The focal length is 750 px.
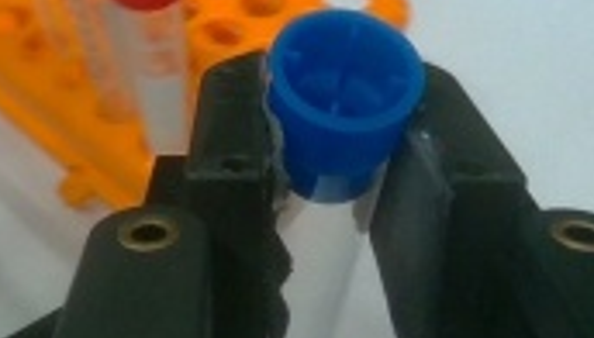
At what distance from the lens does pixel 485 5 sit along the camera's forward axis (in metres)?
0.340

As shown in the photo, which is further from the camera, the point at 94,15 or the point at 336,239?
the point at 94,15

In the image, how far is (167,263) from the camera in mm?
67

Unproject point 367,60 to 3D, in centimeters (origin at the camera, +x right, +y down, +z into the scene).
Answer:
(0.8, -1.3, 9.0)

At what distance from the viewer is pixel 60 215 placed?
273 millimetres

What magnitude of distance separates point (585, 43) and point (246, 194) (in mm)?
285

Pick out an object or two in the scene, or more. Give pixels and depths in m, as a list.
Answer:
- tube [312, 236]: 0.098 m
- blue cap [347, 81]: 0.091 m

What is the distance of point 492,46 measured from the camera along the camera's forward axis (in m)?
0.324

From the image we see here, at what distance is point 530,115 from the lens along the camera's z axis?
299mm

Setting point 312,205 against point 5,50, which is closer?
point 312,205

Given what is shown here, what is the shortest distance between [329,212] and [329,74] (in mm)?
17

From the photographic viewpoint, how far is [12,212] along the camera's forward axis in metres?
0.274

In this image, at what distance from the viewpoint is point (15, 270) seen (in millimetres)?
259

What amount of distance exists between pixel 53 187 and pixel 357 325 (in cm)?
12.3

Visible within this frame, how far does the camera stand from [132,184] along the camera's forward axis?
228 millimetres

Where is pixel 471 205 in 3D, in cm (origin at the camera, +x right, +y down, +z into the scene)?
(1.7, 0.3, 7.6)

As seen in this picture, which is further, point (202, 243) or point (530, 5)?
point (530, 5)

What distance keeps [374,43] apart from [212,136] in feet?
0.075
